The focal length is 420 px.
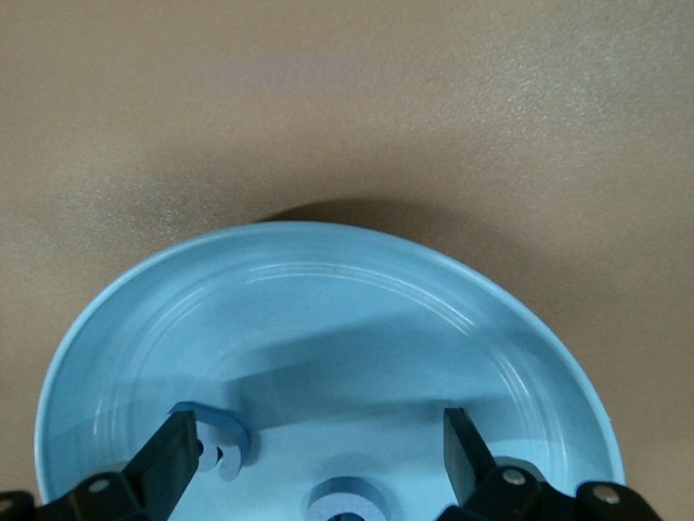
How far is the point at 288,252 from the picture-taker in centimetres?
13.5

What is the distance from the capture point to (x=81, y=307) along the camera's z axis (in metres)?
0.163

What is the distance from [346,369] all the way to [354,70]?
0.332ft

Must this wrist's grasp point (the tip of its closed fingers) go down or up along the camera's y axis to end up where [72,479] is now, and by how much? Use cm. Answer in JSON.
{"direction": "down", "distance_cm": 2.1}

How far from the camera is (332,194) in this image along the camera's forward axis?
142mm

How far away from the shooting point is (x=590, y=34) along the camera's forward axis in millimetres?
122

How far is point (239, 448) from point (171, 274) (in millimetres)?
70

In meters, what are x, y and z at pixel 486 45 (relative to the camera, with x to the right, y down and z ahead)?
(0.041, -0.066, 0.126)

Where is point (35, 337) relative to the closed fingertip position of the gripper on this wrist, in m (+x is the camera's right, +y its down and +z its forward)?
(-0.117, -0.029, 0.005)

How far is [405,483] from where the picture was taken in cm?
15.9

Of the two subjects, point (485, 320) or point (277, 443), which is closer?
point (485, 320)

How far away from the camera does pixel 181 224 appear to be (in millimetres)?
151

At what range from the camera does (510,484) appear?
0.330 ft

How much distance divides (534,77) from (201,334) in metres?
0.140

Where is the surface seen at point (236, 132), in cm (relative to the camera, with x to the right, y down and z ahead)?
(-3.8, -4.3, 14.1)

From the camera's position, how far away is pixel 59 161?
15.0cm

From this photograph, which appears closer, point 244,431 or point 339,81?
point 339,81

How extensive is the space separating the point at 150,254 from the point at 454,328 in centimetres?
11.3

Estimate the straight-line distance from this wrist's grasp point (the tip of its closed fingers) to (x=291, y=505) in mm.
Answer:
39

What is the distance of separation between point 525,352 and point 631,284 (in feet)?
0.141

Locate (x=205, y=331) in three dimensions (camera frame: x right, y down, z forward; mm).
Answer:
(-52, 25, 152)

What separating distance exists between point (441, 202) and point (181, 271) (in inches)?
3.49

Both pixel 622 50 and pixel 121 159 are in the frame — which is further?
pixel 121 159

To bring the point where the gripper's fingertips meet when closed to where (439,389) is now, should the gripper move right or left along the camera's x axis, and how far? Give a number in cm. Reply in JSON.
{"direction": "right", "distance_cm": 4.3}

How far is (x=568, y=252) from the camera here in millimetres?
137
